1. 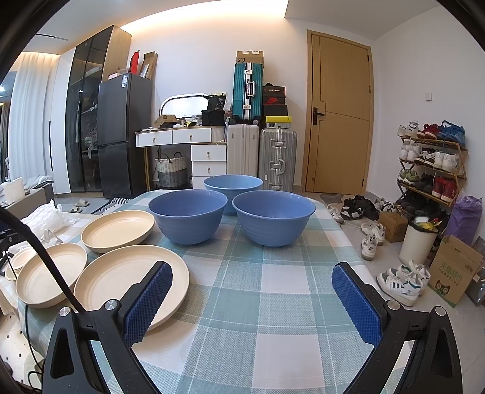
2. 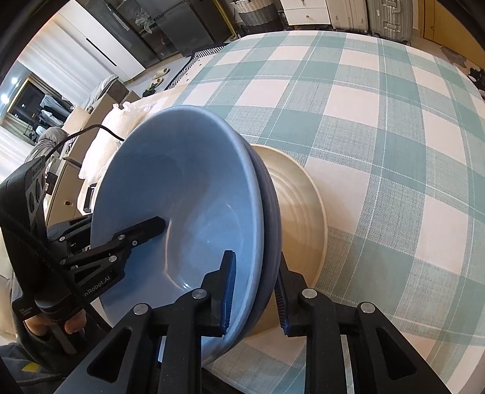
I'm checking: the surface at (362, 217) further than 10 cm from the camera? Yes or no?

Yes.

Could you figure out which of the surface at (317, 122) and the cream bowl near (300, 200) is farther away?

The surface at (317, 122).

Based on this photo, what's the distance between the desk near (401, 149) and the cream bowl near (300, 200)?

17 cm.

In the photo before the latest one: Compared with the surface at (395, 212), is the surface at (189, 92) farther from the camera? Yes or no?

Yes.

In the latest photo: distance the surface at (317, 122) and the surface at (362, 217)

15 cm.

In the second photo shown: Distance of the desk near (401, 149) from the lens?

19 cm.

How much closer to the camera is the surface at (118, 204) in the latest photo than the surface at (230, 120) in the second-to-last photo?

174 cm.

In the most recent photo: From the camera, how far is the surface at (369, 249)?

17 cm.

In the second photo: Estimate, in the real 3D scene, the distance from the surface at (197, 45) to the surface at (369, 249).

247 cm.

